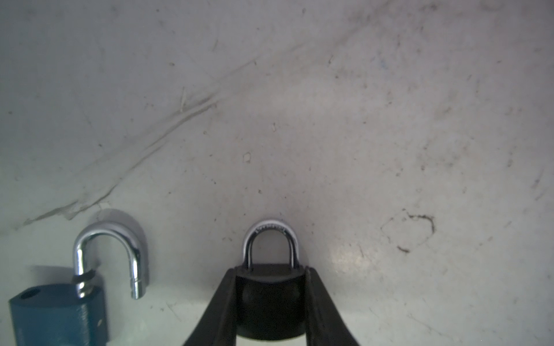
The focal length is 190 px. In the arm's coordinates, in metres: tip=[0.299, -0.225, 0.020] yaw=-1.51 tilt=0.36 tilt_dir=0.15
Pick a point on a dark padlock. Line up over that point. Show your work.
Dark padlock: at (270, 285)
Going straight down, the gripper lands at: (270, 282)
Offset right in the picture ≈ 0.000 m
Offset up in the picture ≈ 0.007 m
Picture right, in the arm's axes = (cos(yaw), sin(yaw)) = (cos(-1.51), sin(-1.51)) = (0.061, -0.998)
Picture up, in the arm's axes = (-sin(yaw), cos(yaw)) = (0.998, 0.061)
Move = offset right × picture right + offset up × picture up = 0.000 × (0.061, -0.998) + 0.007 × (0.998, 0.061) = (0.007, 0.000) m
New position = tip + move = (0.299, -0.225) + (0.007, 0.000) = (0.306, -0.225) m
Length of the move = √(0.007² + 0.000²) = 0.007 m
Already lined up (within 0.02 m)? 0.007 < 0.02, so yes
